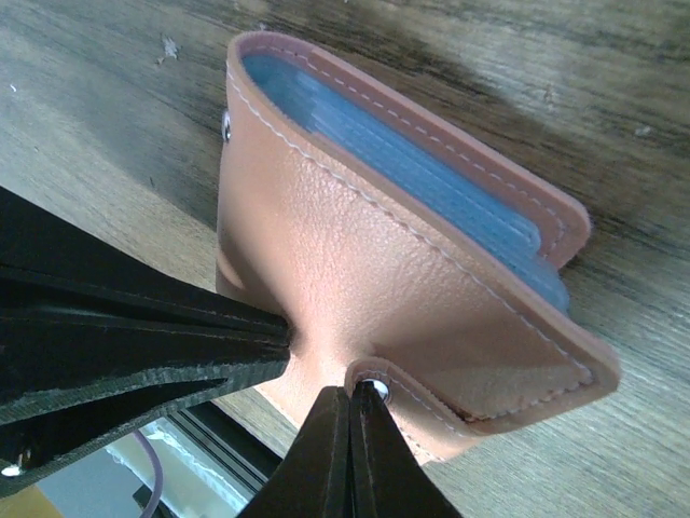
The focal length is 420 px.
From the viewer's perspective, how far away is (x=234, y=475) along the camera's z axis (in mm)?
295

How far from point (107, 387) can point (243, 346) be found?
0.032m

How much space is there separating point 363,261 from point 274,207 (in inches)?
0.96

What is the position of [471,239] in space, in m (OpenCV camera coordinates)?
(0.022, -0.003, 0.070)

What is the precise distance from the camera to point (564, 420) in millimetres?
91

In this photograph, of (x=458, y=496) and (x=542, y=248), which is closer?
(x=542, y=248)

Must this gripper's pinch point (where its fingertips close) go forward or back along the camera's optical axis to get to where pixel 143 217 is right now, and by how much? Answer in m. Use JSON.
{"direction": "forward", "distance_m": 0.063}

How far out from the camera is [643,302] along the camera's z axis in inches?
2.65

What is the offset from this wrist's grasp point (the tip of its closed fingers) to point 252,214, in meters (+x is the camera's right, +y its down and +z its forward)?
(-0.023, -0.045, 0.004)

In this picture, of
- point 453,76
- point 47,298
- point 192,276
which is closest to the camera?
point 453,76

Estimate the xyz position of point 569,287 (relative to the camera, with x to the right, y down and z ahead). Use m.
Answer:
(0.040, 0.005, 0.074)

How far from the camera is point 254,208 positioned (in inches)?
3.84

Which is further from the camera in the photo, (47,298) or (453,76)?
(47,298)

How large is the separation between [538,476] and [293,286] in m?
0.079

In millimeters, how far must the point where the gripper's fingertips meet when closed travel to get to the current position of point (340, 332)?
18

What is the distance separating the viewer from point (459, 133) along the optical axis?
2.76 inches

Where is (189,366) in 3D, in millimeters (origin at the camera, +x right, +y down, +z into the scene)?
(-36, 25, 98)

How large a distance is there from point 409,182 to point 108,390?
7.5 cm

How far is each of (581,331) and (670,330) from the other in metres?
0.014

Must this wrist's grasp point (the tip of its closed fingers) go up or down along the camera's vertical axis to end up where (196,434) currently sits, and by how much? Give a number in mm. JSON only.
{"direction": "down", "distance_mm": 90}

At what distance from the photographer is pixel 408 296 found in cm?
8.1

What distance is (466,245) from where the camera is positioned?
0.228 feet

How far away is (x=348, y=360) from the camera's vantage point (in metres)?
0.104

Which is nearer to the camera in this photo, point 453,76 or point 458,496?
point 453,76

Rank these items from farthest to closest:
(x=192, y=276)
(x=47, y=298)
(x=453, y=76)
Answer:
(x=192, y=276) > (x=47, y=298) > (x=453, y=76)

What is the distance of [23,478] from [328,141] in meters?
0.114

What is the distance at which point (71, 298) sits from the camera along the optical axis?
0.295 ft
